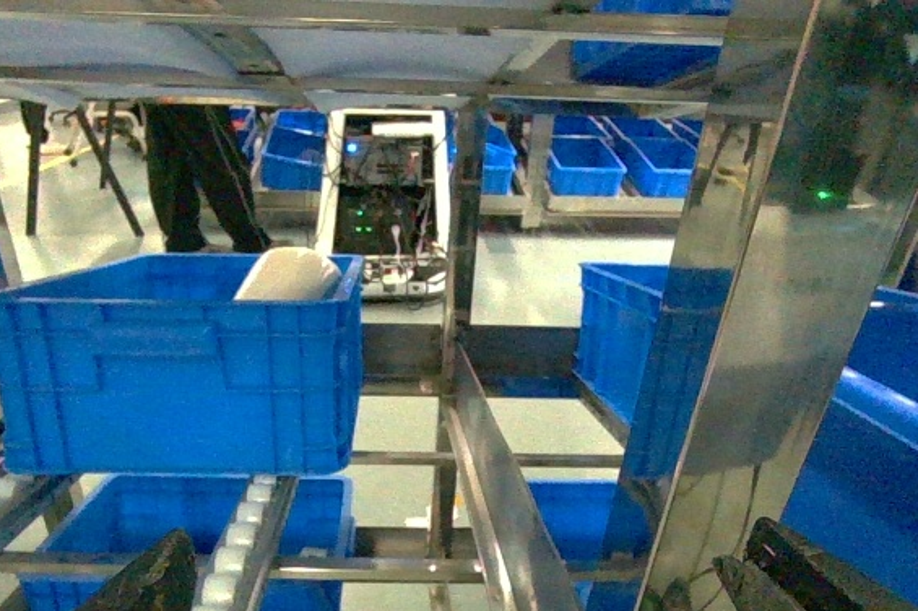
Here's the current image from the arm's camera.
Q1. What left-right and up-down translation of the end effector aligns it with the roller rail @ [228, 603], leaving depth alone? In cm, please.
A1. 13.5 centimeters left, 27.7 centimeters down.

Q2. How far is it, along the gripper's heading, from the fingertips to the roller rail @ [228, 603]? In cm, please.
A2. About 24.3 centimeters.

